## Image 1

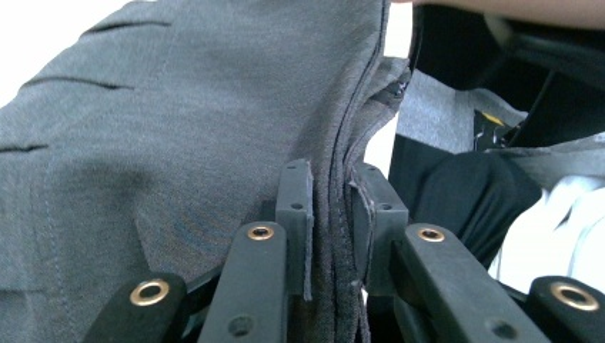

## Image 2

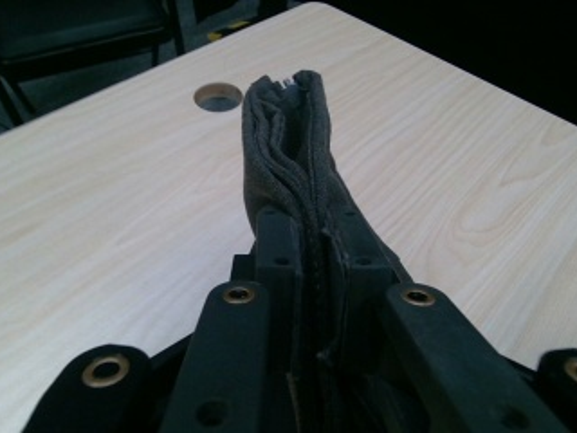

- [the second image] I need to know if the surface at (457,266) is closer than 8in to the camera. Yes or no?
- no
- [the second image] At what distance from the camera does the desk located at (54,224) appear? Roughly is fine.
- 11in
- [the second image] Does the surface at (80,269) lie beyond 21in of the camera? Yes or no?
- no
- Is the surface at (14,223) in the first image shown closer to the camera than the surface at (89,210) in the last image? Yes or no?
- yes
